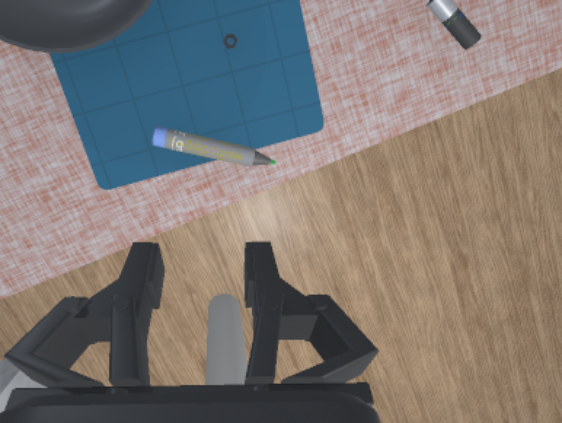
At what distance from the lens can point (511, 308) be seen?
1.17 m

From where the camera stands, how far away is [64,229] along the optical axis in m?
0.29

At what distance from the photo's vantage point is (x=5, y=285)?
290 millimetres

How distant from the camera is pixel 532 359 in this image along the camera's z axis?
4.039 ft

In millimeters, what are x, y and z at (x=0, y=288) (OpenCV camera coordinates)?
(-256, 70, 290)

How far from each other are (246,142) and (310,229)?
0.70 m

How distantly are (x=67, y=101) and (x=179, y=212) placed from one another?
0.422 feet

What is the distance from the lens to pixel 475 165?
1.04 m

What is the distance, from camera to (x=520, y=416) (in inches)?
50.40

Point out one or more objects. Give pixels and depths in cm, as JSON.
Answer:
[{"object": "marker", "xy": [208, 148], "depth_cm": 28.2}, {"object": "battery", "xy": [453, 19], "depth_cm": 30.0}]

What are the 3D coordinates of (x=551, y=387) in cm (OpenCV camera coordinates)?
(86.2, 57.4, 127.2)

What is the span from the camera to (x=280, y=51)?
291 millimetres

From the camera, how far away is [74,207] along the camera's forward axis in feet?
0.94
